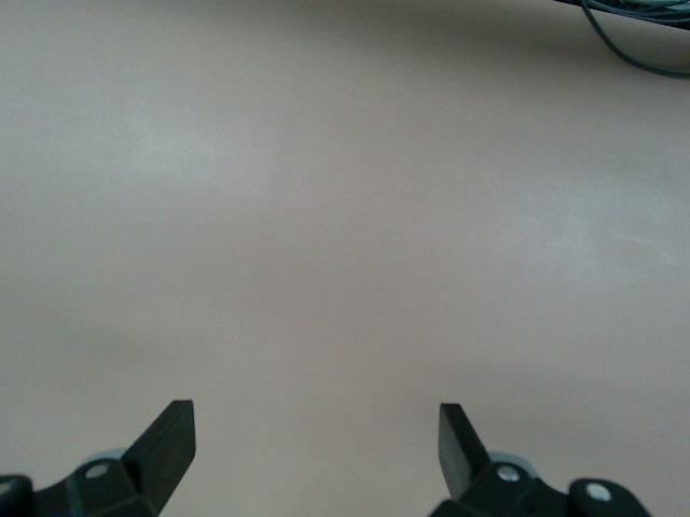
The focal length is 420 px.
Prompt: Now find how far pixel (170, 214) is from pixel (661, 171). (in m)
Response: Approximately 0.671 meters

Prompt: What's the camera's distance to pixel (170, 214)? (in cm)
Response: Approximately 57.1 centimeters

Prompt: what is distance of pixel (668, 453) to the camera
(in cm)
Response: Approximately 57.8 centimeters

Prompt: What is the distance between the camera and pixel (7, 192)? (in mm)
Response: Approximately 572 millimeters

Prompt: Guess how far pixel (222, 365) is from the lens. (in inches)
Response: Approximately 22.8 inches

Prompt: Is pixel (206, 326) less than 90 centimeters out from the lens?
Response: Yep

